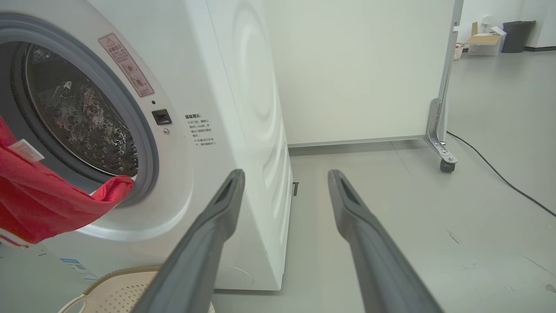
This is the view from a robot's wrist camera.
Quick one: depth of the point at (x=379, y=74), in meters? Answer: The camera is 0.698 meters from the point at (x=379, y=74).
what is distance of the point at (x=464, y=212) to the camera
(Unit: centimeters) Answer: Somewhere near 55.9 centimeters.
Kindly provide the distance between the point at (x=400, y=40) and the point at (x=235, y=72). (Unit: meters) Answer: Looks like 0.621 meters.
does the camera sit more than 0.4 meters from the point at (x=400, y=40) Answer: Yep.
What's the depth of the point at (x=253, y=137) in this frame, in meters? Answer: Maybe 0.352 meters.
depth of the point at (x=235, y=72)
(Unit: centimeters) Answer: 29.1 centimeters.
